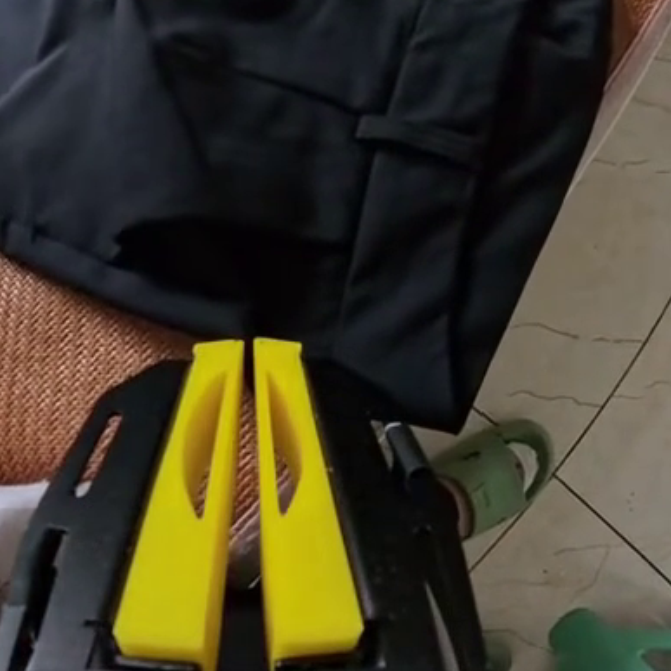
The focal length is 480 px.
Input: Depth reading at the spot at (x=146, y=113)? In meters, please. Return JSON.
Output: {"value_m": 0.198}
Input: What distance is the spot at (x=536, y=625) from the camera at? In meters, please. Return JSON.
Output: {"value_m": 0.633}
Input: depth from camera for the spot at (x=592, y=531)
In meters, please. Return JSON.
Output: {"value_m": 0.644}
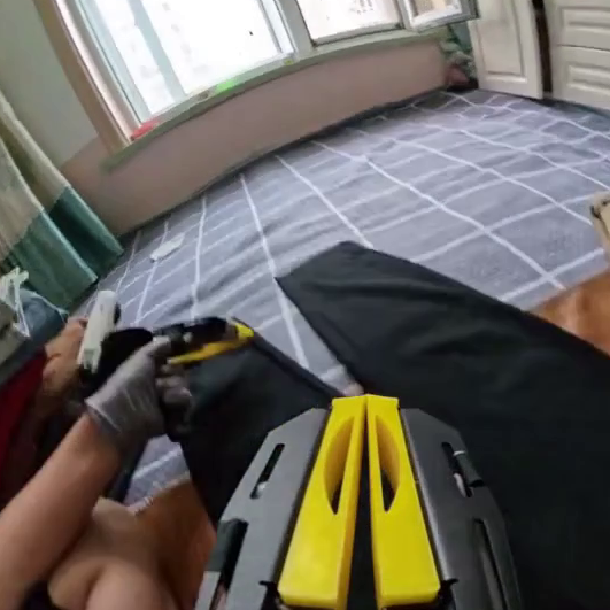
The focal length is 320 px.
Input: Depth reading at the spot at (x=310, y=216)? In meters, please. Return JSON.
Output: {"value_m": 0.772}
Input: What distance is the spot at (x=601, y=574) from the camera at? In meters, please. Return JSON.
Output: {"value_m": 0.108}
Input: depth from camera for the spot at (x=171, y=564)
In meters, please. Return JSON.
Output: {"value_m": 0.262}
